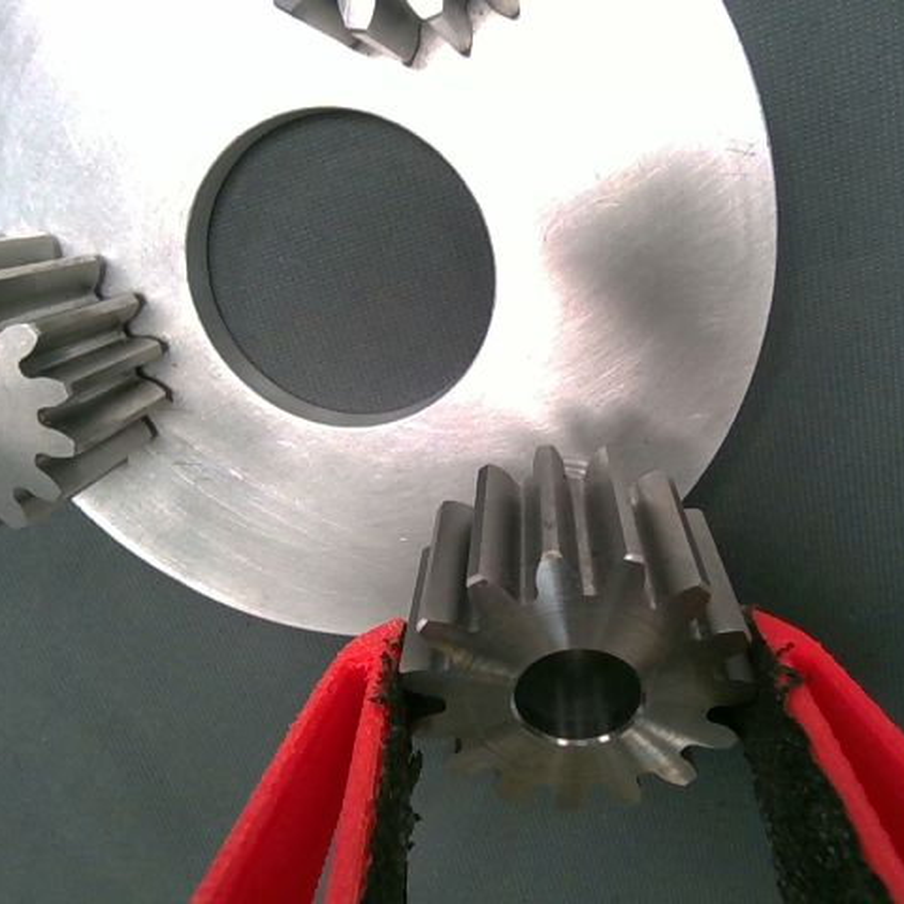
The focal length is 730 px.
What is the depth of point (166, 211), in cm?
11.3
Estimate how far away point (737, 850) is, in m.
0.166
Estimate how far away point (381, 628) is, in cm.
9.1
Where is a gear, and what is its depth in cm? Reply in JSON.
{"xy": [17, 405], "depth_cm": 9.7}
